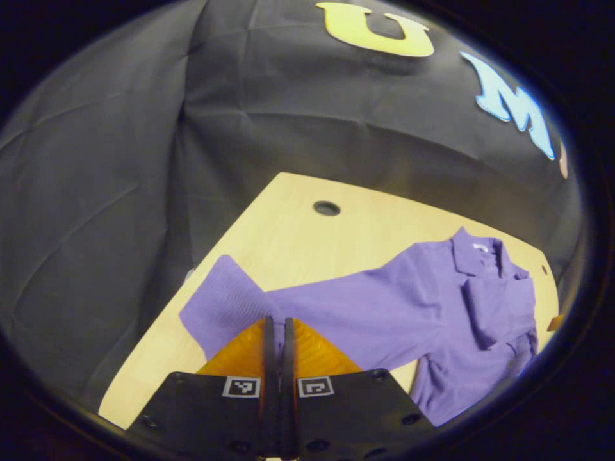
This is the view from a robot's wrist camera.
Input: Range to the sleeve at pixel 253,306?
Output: 0.154 m.
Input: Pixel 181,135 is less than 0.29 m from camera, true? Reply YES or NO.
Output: NO.
